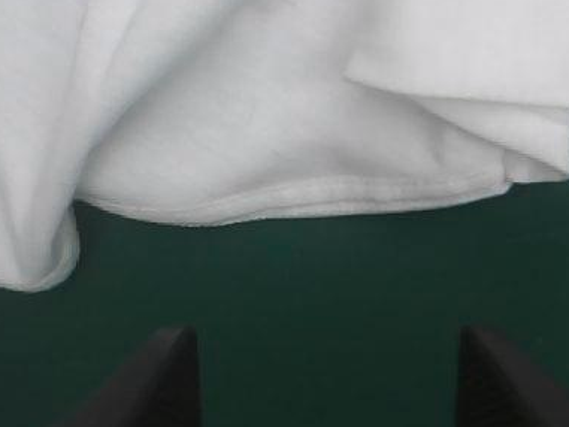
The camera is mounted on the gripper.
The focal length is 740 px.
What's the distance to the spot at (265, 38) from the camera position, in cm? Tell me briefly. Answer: Looking through the camera, the spot at (265, 38) is about 18.3 cm away.
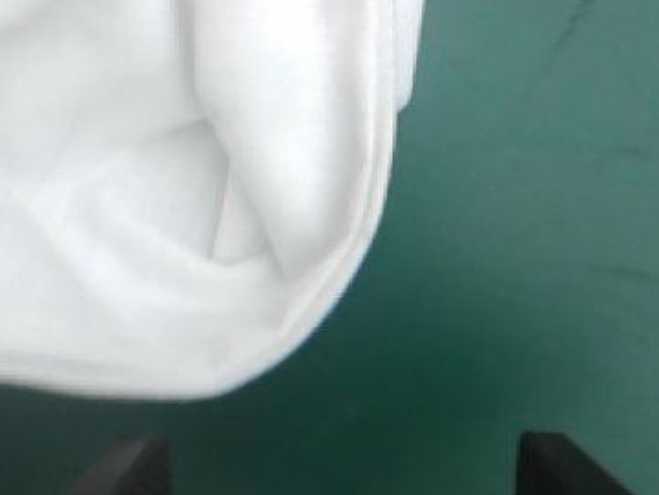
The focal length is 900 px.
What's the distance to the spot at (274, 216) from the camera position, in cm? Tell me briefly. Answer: Looking through the camera, the spot at (274, 216) is about 16.0 cm away.
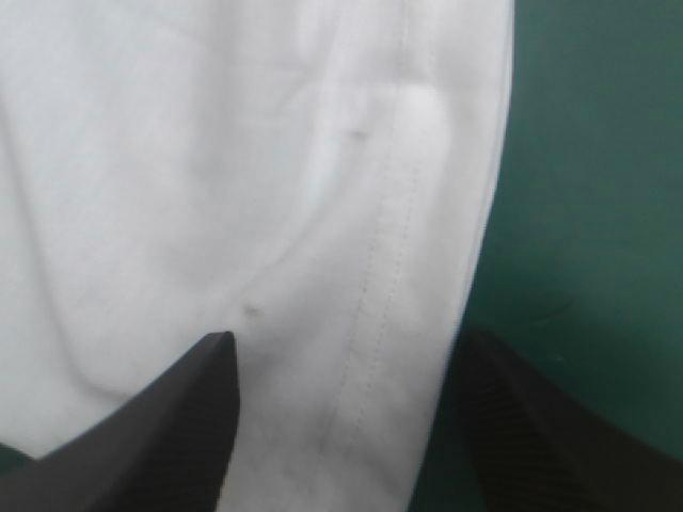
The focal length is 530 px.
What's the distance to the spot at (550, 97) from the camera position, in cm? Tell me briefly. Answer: Looking through the camera, the spot at (550, 97) is about 11.2 cm away.
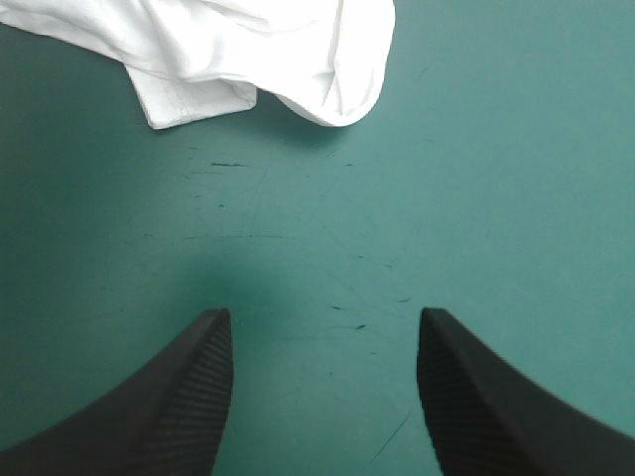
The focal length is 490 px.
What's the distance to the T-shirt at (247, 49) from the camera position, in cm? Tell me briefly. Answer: Looking through the camera, the T-shirt at (247, 49) is about 30.6 cm away.
